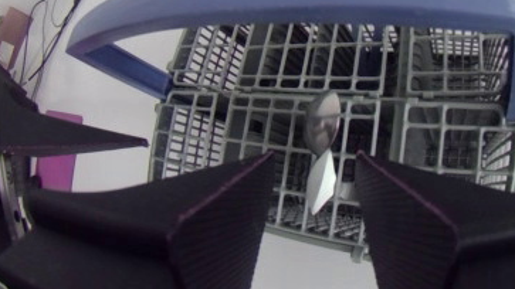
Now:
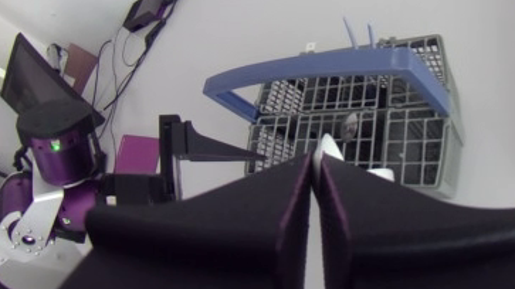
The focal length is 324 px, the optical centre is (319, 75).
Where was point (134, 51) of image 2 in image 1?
[63, 9]
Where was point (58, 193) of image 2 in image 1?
out of view
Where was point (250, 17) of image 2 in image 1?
out of view
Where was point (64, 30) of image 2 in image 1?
out of view
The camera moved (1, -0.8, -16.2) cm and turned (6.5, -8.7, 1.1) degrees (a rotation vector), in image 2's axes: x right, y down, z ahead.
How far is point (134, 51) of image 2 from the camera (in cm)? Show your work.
In image 1: (63, 9)
Lens distortion: too large to triangulate
Depth by eye ~ 103.2 cm
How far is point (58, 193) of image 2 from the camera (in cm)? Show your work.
In image 1: out of view, so can't triangulate
Depth by eye ~ 18.8 cm
